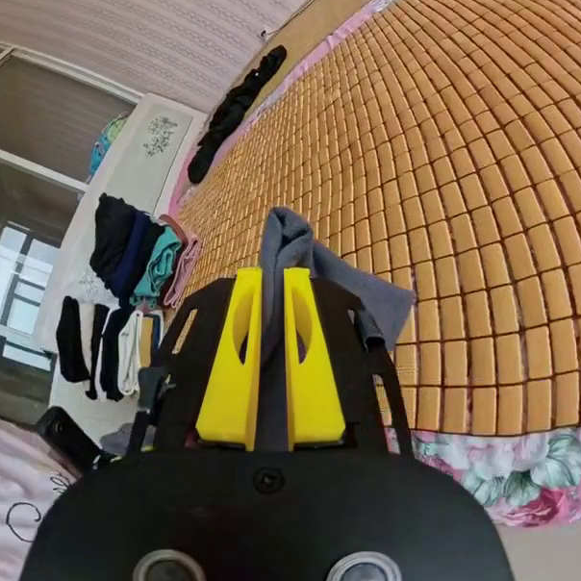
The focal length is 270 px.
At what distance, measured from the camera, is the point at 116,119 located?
1.427 m

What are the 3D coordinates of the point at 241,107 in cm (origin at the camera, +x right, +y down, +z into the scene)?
(-18.5, -73.0, 91.2)

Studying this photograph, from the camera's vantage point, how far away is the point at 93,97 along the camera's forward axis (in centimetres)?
137.1

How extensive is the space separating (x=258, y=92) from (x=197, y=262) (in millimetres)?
731

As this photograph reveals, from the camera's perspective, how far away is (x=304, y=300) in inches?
3.83

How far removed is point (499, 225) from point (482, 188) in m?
0.044

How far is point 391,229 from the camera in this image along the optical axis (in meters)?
0.282

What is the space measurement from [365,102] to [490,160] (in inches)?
10.32

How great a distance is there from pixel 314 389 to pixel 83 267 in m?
1.453

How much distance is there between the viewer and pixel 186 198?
1.242 metres

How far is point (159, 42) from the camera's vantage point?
1121 millimetres

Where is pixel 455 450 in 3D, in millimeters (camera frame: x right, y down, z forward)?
(134, 130, 175)

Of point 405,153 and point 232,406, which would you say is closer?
point 232,406

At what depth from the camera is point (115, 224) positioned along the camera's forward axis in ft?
2.271

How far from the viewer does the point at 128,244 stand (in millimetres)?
713

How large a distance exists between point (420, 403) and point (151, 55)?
85.00 inches

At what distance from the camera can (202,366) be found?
0.073 meters

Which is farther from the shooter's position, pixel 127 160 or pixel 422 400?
pixel 127 160

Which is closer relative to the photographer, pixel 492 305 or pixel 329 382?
pixel 329 382

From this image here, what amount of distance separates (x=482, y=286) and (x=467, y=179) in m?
0.108

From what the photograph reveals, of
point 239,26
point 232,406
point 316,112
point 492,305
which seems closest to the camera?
point 232,406

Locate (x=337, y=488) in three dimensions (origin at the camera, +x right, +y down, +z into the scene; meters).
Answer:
(0.010, 0.040, 0.046)

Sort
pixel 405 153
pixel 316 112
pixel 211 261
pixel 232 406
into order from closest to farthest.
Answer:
pixel 232 406 < pixel 405 153 < pixel 316 112 < pixel 211 261
